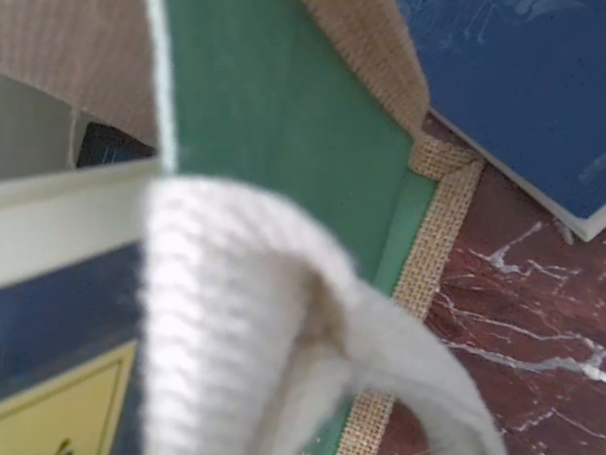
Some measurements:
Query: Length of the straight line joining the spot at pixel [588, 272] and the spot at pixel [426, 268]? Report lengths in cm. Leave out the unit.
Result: 5.2
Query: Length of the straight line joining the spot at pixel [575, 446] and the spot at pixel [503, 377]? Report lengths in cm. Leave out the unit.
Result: 3.0
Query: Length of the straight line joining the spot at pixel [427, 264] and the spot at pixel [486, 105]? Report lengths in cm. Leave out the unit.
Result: 5.9
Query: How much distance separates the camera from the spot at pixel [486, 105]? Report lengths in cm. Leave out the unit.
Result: 26.2
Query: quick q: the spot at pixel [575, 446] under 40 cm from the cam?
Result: Yes
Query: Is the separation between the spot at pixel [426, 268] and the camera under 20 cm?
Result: No
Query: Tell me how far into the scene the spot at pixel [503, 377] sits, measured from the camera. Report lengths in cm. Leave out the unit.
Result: 25.7
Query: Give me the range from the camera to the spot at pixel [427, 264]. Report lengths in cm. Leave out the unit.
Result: 27.1
